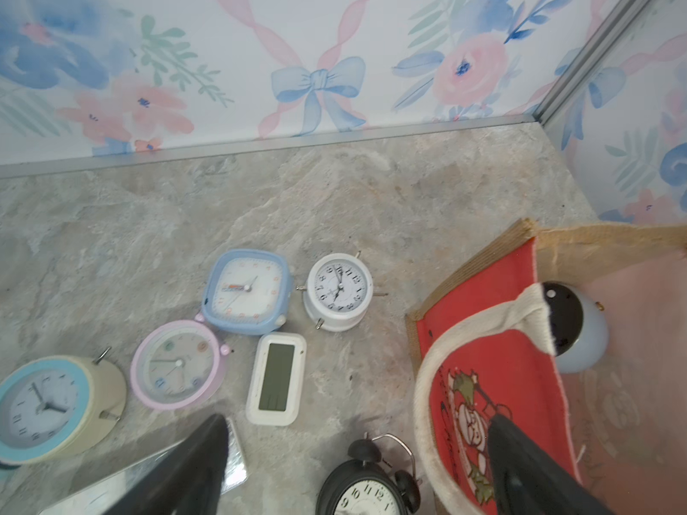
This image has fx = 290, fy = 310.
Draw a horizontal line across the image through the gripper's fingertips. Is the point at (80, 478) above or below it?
below
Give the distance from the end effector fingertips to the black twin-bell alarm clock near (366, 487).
24.6 centimeters
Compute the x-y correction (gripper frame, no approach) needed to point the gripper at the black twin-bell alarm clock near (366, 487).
0.2 centimeters to the right, then 22.6 centimeters down
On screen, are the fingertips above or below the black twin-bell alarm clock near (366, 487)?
above
